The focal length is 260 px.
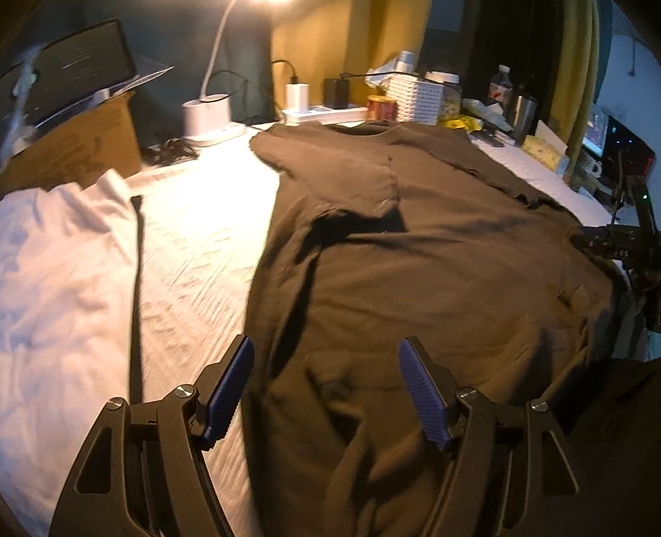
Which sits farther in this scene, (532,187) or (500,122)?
(500,122)

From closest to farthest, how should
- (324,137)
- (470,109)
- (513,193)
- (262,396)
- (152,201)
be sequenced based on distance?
(262,396) < (152,201) < (513,193) < (324,137) < (470,109)

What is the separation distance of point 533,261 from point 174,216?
1.197ft

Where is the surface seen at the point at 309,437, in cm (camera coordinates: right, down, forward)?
(-1.1, 8.4, 11.0)

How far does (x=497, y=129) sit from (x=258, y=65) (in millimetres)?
612

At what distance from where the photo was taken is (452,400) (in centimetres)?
6.7

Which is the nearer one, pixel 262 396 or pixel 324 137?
pixel 262 396

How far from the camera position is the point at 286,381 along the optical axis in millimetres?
129

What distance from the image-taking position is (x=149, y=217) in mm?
213

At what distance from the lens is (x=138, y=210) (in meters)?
0.218

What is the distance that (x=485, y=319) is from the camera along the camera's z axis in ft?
0.537

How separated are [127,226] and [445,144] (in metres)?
0.467

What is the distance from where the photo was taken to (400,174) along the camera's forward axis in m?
0.298

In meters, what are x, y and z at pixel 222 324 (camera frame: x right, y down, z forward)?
(-0.065, 0.034, 0.145)

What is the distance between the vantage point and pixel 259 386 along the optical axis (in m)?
0.125

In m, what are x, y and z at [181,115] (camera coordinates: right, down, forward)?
(-0.269, -0.278, 0.354)

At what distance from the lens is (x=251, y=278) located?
0.171m

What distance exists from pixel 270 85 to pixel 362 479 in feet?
1.870

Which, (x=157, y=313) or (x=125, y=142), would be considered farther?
(x=125, y=142)

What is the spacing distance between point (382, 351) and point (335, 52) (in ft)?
1.750

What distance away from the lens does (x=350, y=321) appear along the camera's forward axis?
0.520ft

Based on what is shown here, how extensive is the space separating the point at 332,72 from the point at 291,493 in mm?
609

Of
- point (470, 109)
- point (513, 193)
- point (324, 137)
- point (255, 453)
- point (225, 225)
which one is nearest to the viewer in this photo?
point (255, 453)
